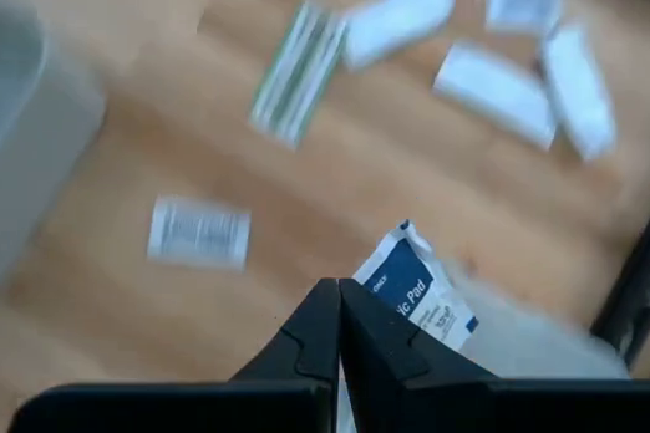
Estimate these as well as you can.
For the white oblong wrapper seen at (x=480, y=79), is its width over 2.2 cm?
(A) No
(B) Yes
(B)

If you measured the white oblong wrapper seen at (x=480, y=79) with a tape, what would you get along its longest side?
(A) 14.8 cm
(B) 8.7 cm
(B)

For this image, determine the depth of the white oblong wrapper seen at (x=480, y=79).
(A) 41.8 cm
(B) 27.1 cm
(B)

